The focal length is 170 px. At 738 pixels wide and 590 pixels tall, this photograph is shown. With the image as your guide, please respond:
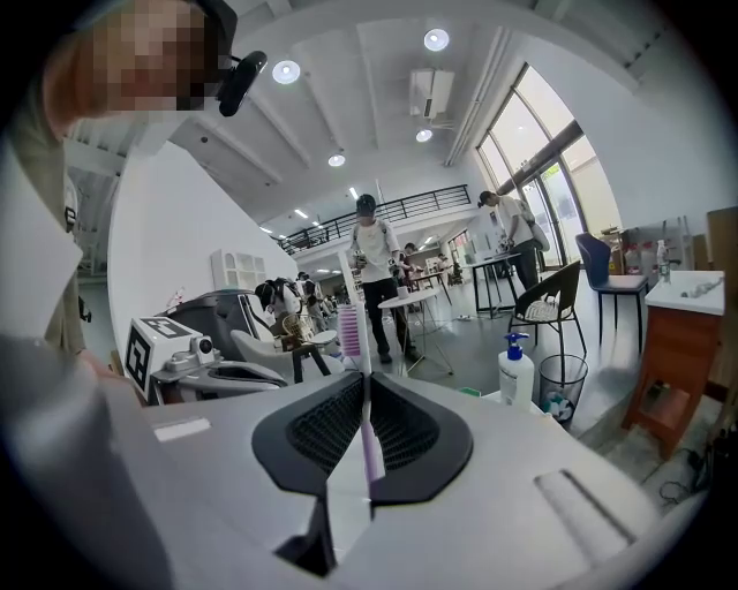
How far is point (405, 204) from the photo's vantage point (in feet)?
19.687

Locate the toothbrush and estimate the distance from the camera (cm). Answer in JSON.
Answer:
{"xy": [349, 324], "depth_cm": 11.0}

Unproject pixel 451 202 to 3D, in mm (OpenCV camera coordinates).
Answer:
(2975, -3190, 5738)

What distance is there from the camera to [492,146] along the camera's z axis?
147.12 inches

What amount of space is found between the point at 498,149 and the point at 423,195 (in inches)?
116.26

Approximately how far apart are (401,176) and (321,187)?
3.125 m

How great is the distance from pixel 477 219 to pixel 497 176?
1.710 meters

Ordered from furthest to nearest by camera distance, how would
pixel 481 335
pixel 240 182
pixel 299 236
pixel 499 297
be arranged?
pixel 299 236 > pixel 240 182 > pixel 499 297 > pixel 481 335

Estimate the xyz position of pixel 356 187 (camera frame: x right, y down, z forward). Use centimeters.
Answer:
(-56.7, -401.8, 634.2)

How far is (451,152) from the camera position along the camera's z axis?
489.8 centimetres

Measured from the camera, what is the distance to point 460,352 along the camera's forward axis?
1508 millimetres

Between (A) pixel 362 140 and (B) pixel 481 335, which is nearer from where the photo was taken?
(B) pixel 481 335

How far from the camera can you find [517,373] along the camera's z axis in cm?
25.6

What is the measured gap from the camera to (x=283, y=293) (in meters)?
1.808

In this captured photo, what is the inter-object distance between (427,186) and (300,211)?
527.1cm

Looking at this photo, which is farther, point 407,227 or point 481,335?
point 407,227

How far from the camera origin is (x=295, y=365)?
0.713m

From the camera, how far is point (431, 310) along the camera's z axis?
11.185 feet
